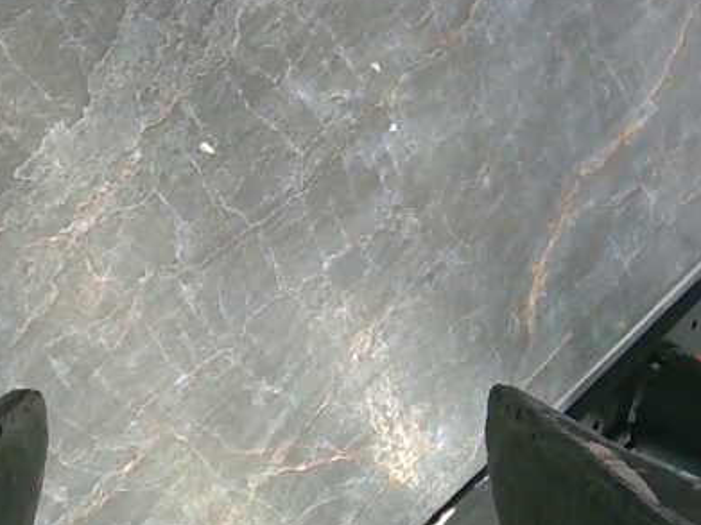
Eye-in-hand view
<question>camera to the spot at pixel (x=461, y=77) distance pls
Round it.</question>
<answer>The camera sees the spot at pixel (x=461, y=77) at a depth of 12 inches.</answer>
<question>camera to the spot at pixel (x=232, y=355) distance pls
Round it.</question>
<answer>The camera sees the spot at pixel (x=232, y=355) at a depth of 11 inches.</answer>
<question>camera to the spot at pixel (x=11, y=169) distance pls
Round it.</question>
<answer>The camera sees the spot at pixel (x=11, y=169) at a depth of 8 inches.</answer>
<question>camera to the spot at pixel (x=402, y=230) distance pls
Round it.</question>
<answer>The camera sees the spot at pixel (x=402, y=230) at a depth of 12 inches.</answer>
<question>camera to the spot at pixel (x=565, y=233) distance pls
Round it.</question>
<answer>The camera sees the spot at pixel (x=565, y=233) at a depth of 15 inches.</answer>
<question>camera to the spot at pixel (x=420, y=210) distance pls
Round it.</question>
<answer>The camera sees the spot at pixel (x=420, y=210) at a depth of 12 inches.</answer>
